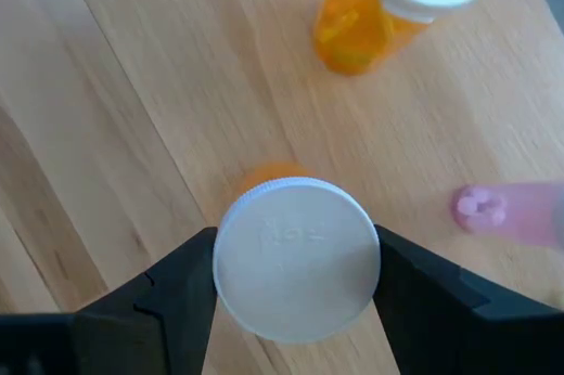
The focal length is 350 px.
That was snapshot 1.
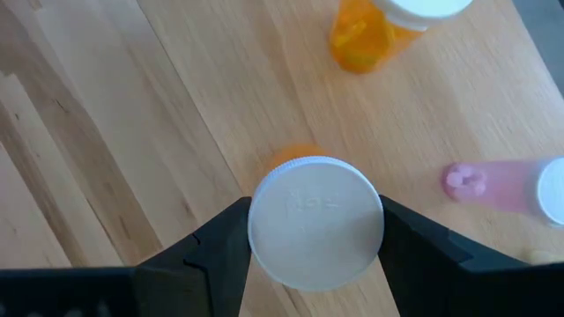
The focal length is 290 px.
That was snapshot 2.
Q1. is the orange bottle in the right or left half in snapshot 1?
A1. right

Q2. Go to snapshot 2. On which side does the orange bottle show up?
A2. right

